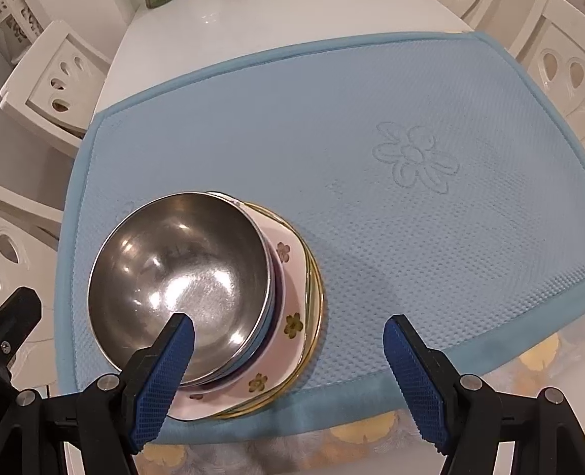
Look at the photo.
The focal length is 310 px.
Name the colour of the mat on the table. Greyish blue
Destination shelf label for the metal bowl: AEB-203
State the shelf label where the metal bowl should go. AEB-203
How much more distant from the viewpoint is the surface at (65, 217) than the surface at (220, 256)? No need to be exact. 0.17 m.
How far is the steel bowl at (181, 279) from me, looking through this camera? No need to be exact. 0.18 m.
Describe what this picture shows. A shiny metal bowl is tilted on a flower-patterned plate, on a blue mat with black gripper fingers in front.
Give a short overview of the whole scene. A blue mat with a faint flower outline and a brighter blue border lies on a white table. A shiny metal bowl rests at an angle on a pale plate with brown flowers, on the left side of the mat. Black gripper parts reach in from the bottom and left edges, and pale plastic chairs are partly visible around the table.
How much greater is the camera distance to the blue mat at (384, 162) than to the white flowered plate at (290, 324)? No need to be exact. 0.10 m.
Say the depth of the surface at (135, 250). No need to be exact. 0.18 m.
